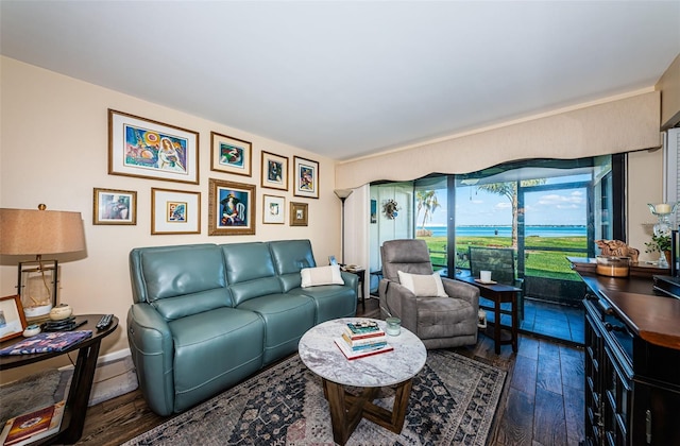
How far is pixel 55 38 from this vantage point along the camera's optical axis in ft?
5.14

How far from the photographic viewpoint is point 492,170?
2996 mm

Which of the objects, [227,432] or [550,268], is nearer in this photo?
[227,432]

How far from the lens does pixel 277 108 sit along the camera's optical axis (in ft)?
8.13

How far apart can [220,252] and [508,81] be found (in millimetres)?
3078

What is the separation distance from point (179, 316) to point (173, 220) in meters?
1.03

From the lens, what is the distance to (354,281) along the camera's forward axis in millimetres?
3154

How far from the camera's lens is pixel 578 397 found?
178 cm

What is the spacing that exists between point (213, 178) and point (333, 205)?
81.0 inches

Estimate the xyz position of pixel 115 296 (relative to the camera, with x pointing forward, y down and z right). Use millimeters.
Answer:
(2207, 661, -2012)

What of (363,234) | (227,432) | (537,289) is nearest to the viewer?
(227,432)

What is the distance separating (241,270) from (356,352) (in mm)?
1692

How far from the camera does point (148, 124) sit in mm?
2371

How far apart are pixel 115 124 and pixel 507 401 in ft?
12.7

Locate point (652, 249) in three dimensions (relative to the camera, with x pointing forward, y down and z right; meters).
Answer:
(1.96, 0.21, 2.49)

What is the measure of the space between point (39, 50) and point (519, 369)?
14.4 feet

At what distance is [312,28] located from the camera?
4.80ft

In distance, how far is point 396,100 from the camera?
230 cm

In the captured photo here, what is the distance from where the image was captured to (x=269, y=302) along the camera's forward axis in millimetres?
2422

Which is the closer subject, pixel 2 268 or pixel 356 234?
pixel 2 268

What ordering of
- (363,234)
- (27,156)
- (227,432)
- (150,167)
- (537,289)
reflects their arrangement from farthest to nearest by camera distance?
(363,234) > (537,289) > (150,167) > (27,156) > (227,432)

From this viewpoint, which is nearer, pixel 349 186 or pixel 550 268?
pixel 550 268

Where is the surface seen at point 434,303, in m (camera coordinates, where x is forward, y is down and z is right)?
(2.47, 0.80, 0.94)
